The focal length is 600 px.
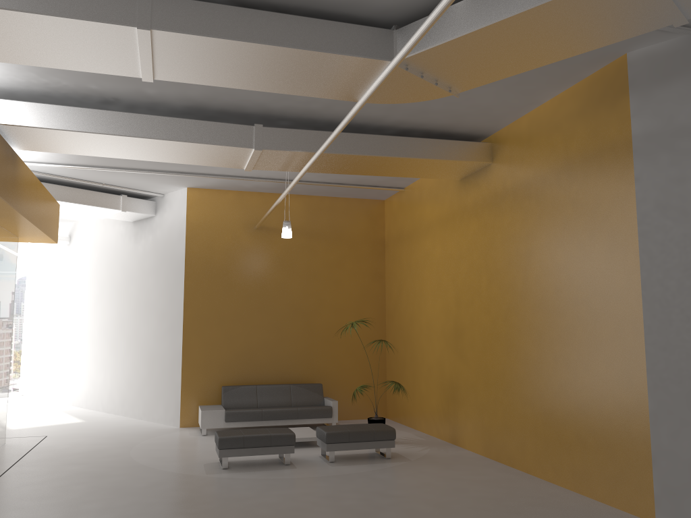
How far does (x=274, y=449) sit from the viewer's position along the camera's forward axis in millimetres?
7812

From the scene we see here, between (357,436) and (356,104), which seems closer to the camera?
(356,104)

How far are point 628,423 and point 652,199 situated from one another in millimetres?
2175

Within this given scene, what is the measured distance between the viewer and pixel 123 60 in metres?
5.25

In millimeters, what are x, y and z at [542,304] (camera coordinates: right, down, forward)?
(2369, 547, 7182)

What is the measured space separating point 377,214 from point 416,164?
4171mm

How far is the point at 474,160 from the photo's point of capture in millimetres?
8340

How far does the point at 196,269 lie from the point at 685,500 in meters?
8.65

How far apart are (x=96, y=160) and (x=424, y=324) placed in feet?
20.1

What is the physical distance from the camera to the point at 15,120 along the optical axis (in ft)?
22.1

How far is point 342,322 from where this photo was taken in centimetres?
1207

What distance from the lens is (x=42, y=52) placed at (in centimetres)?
509

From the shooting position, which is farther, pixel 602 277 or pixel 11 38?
pixel 602 277

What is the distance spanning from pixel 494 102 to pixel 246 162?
3.31 meters

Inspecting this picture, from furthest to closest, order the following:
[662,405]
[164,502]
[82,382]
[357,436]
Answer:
[82,382]
[357,436]
[164,502]
[662,405]

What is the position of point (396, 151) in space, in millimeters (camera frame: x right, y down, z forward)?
(682, -1442, 8015)

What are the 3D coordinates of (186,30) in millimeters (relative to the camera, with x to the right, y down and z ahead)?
(-1270, -1831, 4783)

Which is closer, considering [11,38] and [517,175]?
[11,38]

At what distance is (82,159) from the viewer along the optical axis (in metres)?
9.62

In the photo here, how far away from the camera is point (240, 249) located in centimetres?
1165

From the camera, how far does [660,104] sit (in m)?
5.71

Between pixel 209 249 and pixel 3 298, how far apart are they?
3630 millimetres

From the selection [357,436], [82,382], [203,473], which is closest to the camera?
[203,473]
